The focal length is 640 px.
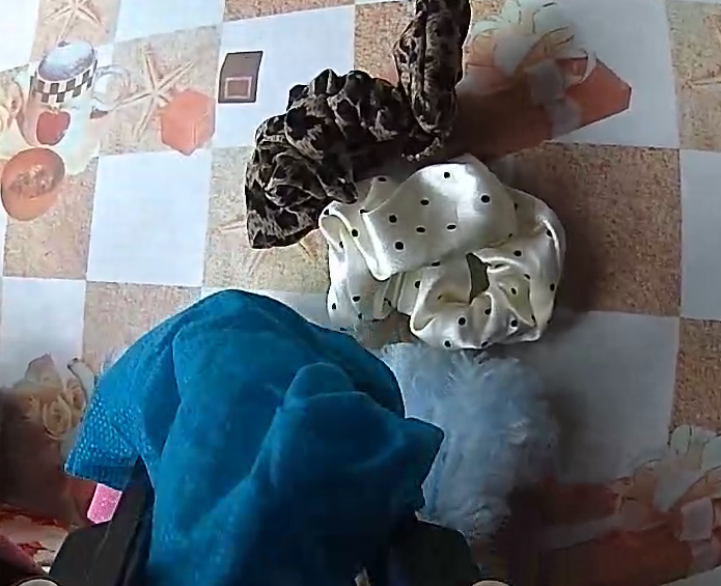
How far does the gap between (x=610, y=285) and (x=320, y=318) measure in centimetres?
11.4

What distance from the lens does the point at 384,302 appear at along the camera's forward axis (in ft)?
0.753

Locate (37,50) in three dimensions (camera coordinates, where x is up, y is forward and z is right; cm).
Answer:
(14.3, 31.5, -18.1)

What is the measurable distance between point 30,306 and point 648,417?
0.969ft

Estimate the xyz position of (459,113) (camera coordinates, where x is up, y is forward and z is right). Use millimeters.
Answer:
(70, 244, 40)

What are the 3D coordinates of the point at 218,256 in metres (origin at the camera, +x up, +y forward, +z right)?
(0.016, 0.273, -0.061)

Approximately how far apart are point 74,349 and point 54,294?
0.103 feet

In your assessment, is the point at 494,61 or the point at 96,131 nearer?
the point at 494,61

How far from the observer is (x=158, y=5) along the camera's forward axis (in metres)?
0.290

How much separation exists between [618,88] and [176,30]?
0.204m

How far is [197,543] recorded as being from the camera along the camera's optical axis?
0.278 feet

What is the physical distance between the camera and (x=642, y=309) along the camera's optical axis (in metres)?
0.220

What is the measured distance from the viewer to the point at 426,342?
222 mm

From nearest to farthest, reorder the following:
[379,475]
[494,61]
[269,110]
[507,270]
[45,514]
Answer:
[379,475]
[507,270]
[494,61]
[269,110]
[45,514]

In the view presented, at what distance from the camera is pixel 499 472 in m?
0.197

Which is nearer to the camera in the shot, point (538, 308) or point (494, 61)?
point (538, 308)

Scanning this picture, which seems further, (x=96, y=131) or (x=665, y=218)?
(x=96, y=131)

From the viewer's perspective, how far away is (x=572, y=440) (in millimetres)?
225

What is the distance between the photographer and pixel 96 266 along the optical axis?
11.46 inches

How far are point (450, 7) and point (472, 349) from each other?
11.3cm

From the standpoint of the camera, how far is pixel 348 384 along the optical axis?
102mm

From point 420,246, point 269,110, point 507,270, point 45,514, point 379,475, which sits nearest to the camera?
point 379,475
